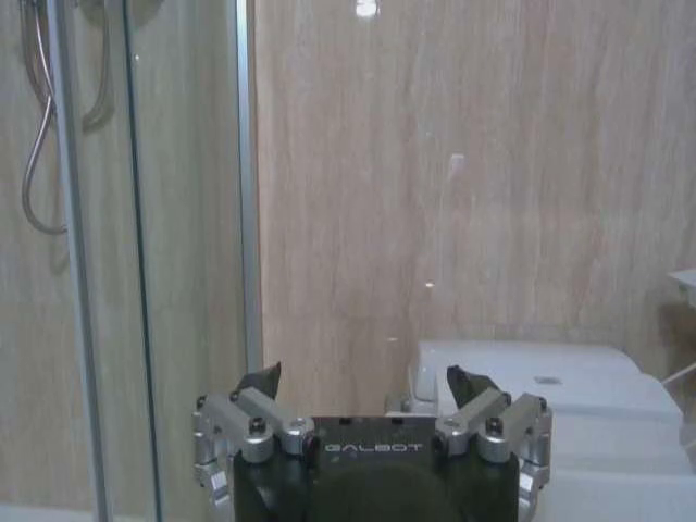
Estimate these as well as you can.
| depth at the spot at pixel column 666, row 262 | 34.5 in |
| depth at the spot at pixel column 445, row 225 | 32.9 in |
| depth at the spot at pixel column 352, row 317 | 34.5 in |
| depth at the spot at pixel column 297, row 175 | 33.5 in |
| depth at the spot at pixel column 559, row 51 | 32.9 in |
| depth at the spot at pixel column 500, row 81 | 32.9 in |
